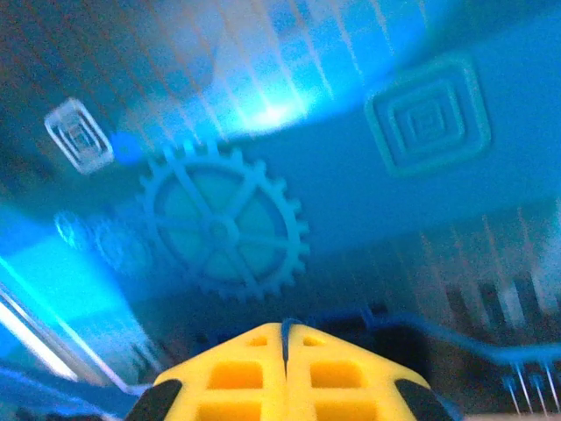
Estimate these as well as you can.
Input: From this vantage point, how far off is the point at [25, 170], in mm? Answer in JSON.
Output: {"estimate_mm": 576}
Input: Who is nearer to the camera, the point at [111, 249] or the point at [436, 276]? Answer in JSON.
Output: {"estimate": "point at [436, 276]"}
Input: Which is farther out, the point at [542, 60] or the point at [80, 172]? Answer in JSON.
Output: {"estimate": "point at [80, 172]"}
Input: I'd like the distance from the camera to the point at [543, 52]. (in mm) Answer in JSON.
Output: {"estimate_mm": 319}
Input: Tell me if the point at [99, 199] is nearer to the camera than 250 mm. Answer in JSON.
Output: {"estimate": false}
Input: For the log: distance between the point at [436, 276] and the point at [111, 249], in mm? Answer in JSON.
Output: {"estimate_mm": 548}
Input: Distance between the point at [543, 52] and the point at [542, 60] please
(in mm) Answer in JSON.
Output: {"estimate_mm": 8}
